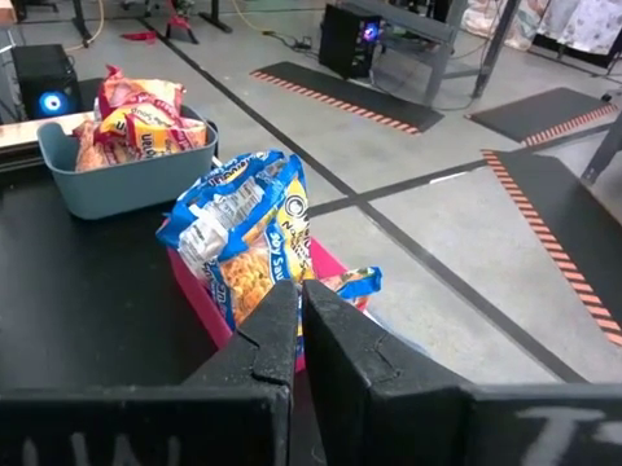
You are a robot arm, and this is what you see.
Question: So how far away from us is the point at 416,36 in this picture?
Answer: about 354 cm

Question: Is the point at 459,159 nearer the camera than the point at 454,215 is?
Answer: no

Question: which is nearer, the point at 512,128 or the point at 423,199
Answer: the point at 423,199

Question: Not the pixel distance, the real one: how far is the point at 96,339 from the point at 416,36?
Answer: about 376 cm

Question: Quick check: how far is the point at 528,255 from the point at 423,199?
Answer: about 54 cm

